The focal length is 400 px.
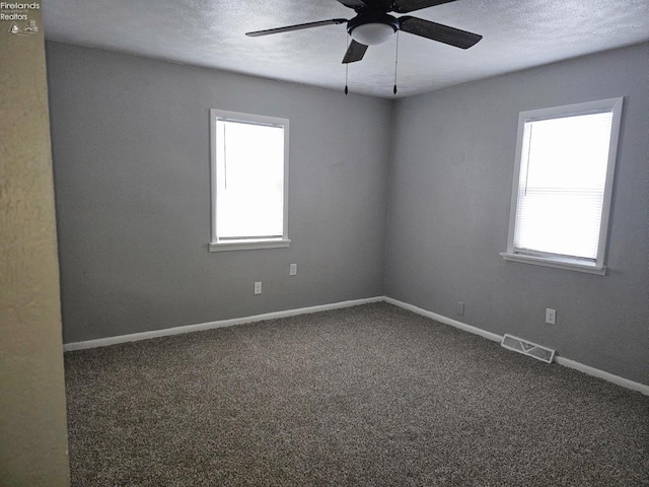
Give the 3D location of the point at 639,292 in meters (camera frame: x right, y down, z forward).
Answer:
(2.21, 0.35, 2.84)

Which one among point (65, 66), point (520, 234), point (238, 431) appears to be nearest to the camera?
point (238, 431)

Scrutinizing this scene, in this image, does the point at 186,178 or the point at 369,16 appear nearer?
the point at 369,16

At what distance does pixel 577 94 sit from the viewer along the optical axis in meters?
3.11

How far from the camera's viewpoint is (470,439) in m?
2.25

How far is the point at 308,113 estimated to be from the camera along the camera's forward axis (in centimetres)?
423

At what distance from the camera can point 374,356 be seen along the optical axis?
3363 mm

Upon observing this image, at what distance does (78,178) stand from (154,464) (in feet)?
7.52

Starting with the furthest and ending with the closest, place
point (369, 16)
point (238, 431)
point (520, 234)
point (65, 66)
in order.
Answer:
point (520, 234) → point (65, 66) → point (238, 431) → point (369, 16)

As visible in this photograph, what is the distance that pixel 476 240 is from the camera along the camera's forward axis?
396 cm

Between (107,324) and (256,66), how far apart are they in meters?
2.54

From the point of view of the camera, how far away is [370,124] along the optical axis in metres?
4.68

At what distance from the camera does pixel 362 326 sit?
412cm

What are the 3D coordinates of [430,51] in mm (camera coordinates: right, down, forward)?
(793, -1438, 3029)

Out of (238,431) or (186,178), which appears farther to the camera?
(186,178)

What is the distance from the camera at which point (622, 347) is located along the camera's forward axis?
2.94 metres

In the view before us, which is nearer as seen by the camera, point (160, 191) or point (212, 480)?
point (212, 480)

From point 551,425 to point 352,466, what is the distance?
1.28 meters

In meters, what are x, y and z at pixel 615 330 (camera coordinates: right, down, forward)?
(2.14, 0.64, 2.98)

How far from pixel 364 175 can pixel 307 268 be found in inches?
50.3

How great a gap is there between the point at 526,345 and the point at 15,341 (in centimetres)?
373

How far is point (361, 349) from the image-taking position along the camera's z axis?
11.5 feet

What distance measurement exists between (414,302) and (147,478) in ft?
11.0
